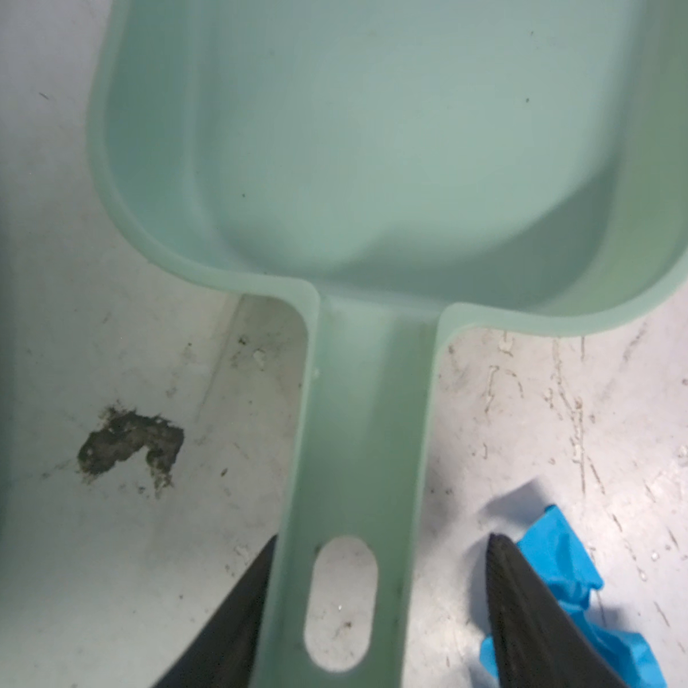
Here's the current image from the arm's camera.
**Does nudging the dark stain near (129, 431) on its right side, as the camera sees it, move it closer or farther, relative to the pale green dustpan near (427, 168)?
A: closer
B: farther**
B

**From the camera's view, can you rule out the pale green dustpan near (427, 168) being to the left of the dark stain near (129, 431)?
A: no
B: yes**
B

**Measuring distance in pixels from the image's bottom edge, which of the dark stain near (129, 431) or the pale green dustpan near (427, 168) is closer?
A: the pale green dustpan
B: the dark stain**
B

